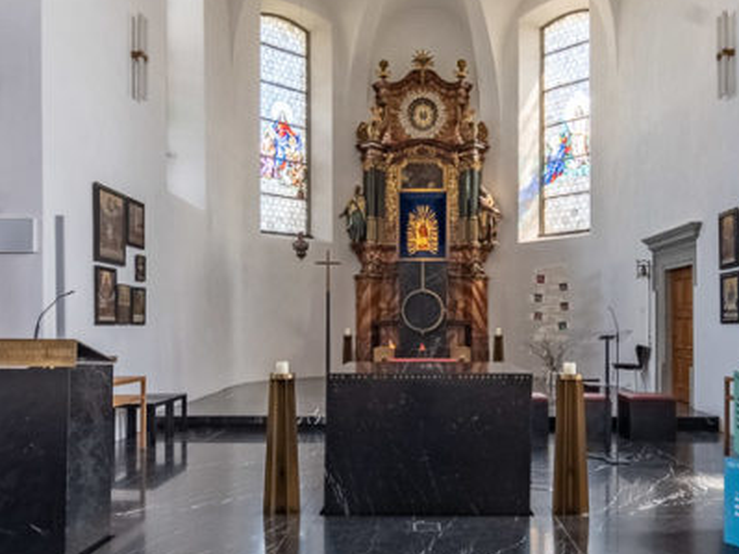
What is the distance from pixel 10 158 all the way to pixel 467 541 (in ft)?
13.5

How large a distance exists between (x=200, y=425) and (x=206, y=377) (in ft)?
7.00

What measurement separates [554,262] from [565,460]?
9.48 metres

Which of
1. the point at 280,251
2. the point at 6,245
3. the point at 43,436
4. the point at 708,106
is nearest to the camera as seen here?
the point at 43,436

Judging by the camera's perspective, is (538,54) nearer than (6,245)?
No

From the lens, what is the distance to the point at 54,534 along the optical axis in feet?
13.5

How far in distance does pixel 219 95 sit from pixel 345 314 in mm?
4798

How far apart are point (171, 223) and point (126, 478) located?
13.0 ft

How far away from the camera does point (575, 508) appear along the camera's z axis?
16.2 feet

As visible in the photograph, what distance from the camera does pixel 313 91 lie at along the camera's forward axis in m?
14.9

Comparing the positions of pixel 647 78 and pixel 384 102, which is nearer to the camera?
pixel 647 78

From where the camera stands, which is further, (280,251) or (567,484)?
(280,251)

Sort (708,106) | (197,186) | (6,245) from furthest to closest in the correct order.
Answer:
(197,186)
(708,106)
(6,245)

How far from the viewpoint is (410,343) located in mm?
13874

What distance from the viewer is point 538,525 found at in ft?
15.6

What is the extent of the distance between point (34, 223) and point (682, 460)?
5.21 meters

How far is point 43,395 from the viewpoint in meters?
4.06

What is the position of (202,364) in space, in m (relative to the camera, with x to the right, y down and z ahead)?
(-2.02, 1.05, 10.95)

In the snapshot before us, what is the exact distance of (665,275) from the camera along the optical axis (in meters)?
10.6

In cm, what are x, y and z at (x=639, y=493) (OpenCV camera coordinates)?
(175, 139, 557)

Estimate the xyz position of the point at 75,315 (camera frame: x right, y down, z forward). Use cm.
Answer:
(-221, 28, 678)

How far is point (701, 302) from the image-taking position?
9180 mm

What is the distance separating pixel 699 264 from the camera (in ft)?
30.3
